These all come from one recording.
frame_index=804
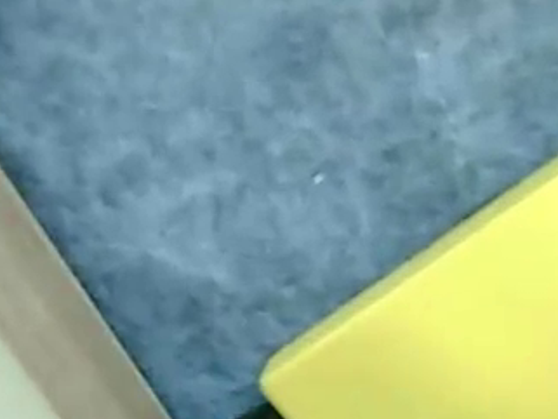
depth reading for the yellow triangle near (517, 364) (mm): 97
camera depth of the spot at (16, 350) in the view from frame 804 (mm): 109
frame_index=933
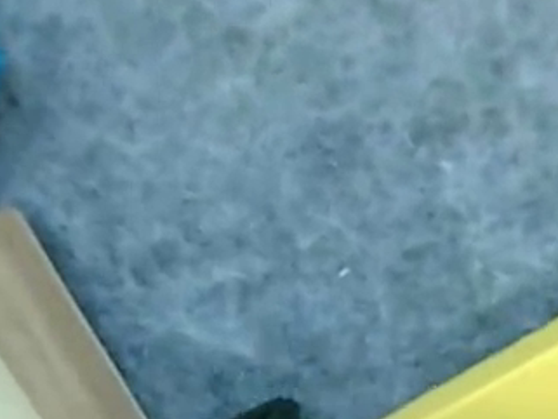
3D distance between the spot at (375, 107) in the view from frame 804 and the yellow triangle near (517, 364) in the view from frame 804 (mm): 38
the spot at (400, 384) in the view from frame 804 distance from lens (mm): 100
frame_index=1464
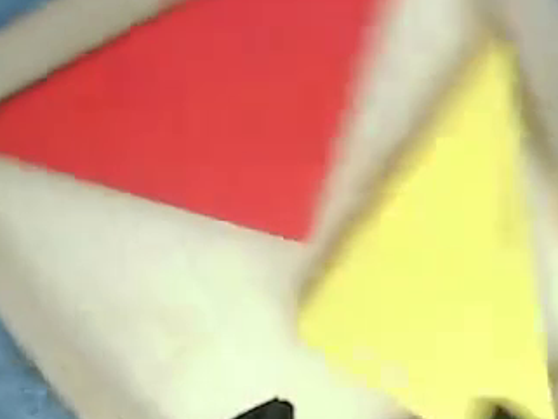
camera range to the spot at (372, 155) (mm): 152
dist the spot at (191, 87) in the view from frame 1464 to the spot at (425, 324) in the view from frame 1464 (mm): 64
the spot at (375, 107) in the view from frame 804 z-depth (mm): 101
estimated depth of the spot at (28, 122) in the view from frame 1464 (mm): 147
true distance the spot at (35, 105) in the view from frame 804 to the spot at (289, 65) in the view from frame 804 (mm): 35
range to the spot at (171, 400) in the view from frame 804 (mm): 117
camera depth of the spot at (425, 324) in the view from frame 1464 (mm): 155
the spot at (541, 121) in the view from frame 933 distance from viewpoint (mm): 100
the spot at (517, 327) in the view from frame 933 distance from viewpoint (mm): 106
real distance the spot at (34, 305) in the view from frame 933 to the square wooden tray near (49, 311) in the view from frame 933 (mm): 2
